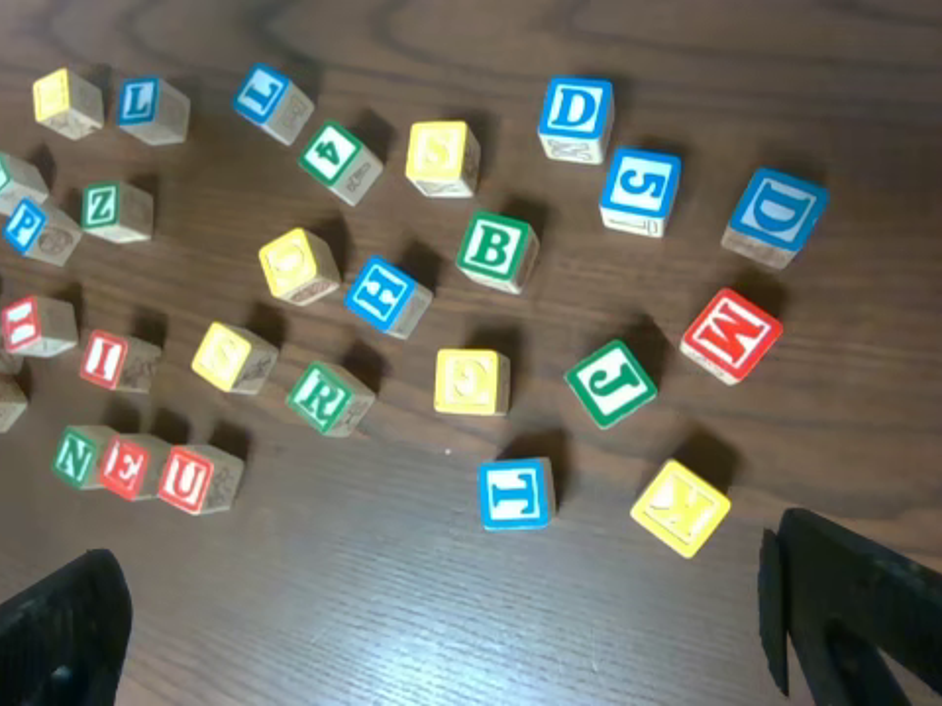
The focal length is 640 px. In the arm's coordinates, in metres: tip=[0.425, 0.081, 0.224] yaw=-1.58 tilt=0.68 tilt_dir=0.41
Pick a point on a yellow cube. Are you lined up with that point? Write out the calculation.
Yellow cube: pixel (680, 510)
Where the gripper would land if lowered vertically: (576, 505)
Gap right in the image: about 0.046 m
Gap up in the image: about 0.000 m
Image right, in the arm's axes = (cos(yaw), sin(yaw)) = (cos(-1.58), sin(-1.58)) = (-0.009, -1.000)
Image up, in the arm's axes = (-sin(yaw), cos(yaw)) = (1.000, -0.009)
Move = gap right * image right + gap up * image up = 0.046 * (-0.009, -1.000) + 0.000 * (1.000, -0.009) = (0.000, -0.046) m
Goal = tip + move = (0.425, 0.081) + (0.000, -0.046) = (0.425, 0.035) m
Length of the move = sqrt(0.000^2 + (-0.046)^2) = 0.046 m
Lined up (within 0.02 m)? 0.046 >= 0.02, so no
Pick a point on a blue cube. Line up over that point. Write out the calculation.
Blue cube: pixel (640, 187)
Where the gripper would land if lowered vertically: (576, 505)
Gap right in the image: about 0.038 m
Gap up in the image: about 0.143 m
Image right, in the arm's axes = (cos(yaw), sin(yaw)) = (cos(-1.58), sin(-1.58)) = (-0.009, -1.000)
Image up, in the arm's axes = (-sin(yaw), cos(yaw)) = (1.000, -0.009)
Move = gap right * image right + gap up * image up = 0.038 * (-0.009, -1.000) + 0.143 * (1.000, -0.009) = (0.143, -0.039) m
Goal = tip + move = (0.425, 0.081) + (0.143, -0.039) = (0.568, 0.042) m
Length of the move = sqrt(0.143^2 + (-0.039)^2) = 0.148 m
Already lined up (within 0.02 m)? 0.148 >= 0.02, so no
